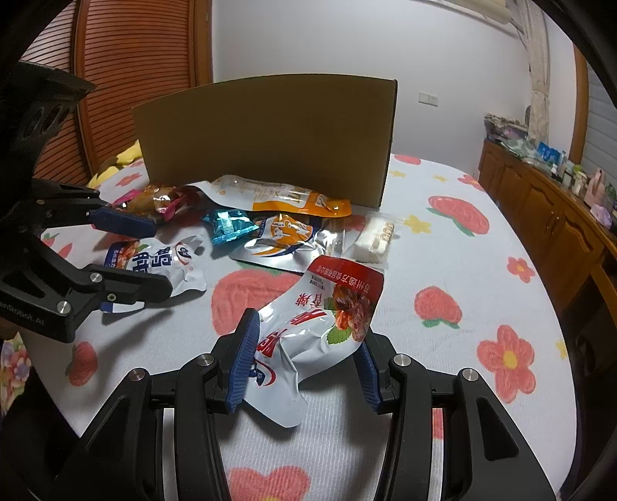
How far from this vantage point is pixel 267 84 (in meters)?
0.161

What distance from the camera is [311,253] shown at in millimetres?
163

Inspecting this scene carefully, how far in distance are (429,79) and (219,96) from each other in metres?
2.033

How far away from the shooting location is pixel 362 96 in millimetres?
151

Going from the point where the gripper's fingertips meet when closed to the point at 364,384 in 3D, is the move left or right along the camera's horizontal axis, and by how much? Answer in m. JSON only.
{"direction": "right", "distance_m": 0.023}

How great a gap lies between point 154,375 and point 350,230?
0.556ft

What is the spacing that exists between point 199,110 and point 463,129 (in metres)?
2.179

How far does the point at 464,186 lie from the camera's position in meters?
0.278

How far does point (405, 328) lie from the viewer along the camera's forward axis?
123 millimetres

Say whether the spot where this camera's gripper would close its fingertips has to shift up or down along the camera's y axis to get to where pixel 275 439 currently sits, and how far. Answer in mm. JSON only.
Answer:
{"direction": "down", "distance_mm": 44}

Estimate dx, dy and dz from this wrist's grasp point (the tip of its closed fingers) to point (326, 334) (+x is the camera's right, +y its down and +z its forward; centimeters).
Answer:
(0.9, -0.2, -3.1)

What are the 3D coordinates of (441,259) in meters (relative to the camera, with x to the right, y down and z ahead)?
(0.110, 0.004, 0.165)

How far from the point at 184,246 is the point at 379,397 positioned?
0.153m

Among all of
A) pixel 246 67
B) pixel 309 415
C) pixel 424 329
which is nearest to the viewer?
pixel 309 415

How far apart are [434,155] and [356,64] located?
1028mm

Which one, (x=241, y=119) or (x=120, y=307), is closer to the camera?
(x=120, y=307)

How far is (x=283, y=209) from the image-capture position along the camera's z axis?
0.176 metres

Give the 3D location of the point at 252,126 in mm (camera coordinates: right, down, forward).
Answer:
(-47, -118, 193)

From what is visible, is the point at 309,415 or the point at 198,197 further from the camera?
the point at 198,197

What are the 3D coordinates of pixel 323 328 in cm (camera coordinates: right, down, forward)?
(0.9, 3.2, 10.0)

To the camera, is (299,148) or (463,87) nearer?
(299,148)

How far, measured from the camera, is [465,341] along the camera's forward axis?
0.364 ft

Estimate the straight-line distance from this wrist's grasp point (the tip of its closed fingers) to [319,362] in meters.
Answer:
0.039

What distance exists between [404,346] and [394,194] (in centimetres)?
18.2

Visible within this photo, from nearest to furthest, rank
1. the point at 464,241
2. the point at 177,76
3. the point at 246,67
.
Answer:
1. the point at 464,241
2. the point at 177,76
3. the point at 246,67

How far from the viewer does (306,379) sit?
103 mm

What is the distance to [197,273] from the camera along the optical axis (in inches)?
5.90
